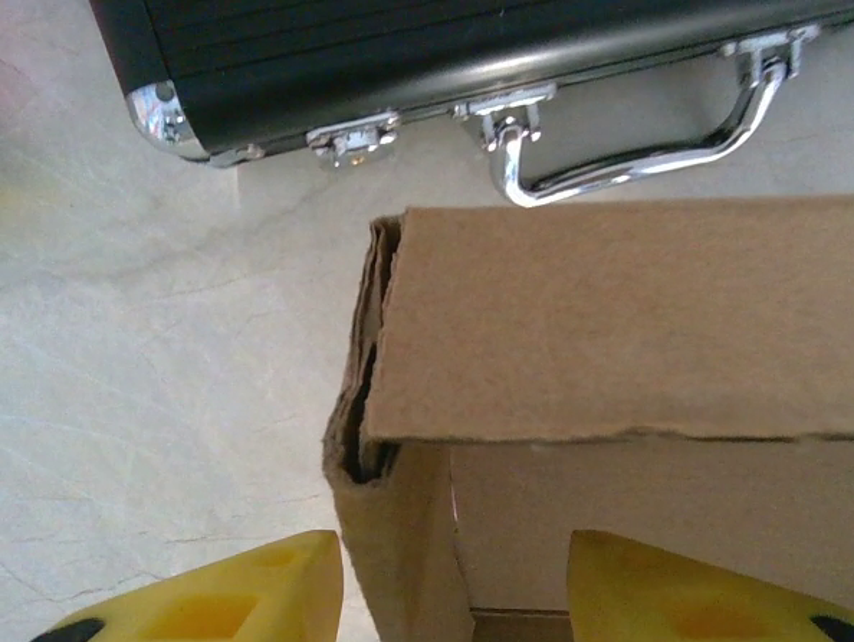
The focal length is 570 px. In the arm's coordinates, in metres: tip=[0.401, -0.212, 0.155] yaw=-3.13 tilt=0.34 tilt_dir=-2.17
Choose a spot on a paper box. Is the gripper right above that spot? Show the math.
Paper box: at (685, 377)
Where the gripper would land: (385, 378)
Gap right in the picture ≈ 0.022 m
Gap up in the picture ≈ 0.036 m
Picture right, in the arm's axes = (cos(yaw), sin(yaw)) = (cos(-3.13), sin(-3.13)) = (-1.000, -0.012)
Picture up, in the arm's axes = (-sin(yaw), cos(yaw)) = (0.012, -1.000)
Move = gap right × picture right + gap up × picture up = 0.022 × (-1.000, -0.012) + 0.036 × (0.012, -1.000) = (-0.022, -0.036) m
Goal = tip + move = (0.401, -0.212) + (-0.022, -0.036) = (0.379, -0.248) m
Distance to move = √((-0.022)² + (-0.036)²) = 0.042 m
Lined up (within 0.02 m)? 0.042 ≥ 0.02, so no
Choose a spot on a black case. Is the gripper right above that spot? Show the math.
Black case: at (232, 82)
Where the gripper would land: (385, 378)
Gap right in the picture ≈ -0.039 m
Gap up in the picture ≈ 0.089 m
Picture right, in the arm's axes = (cos(yaw), sin(yaw)) = (cos(-3.13), sin(-3.13)) = (-1.000, -0.012)
Picture up, in the arm's axes = (-sin(yaw), cos(yaw)) = (0.012, -1.000)
Move = gap right × picture right + gap up × picture up = -0.039 × (-1.000, -0.012) + 0.089 × (0.012, -1.000) = (0.040, -0.089) m
Goal = tip + move = (0.401, -0.212) + (0.040, -0.089) = (0.441, -0.301) m
Distance to move = √(0.040² + (-0.089)²) = 0.098 m
Lined up (within 0.02 m)? 0.098 ≥ 0.02, so no
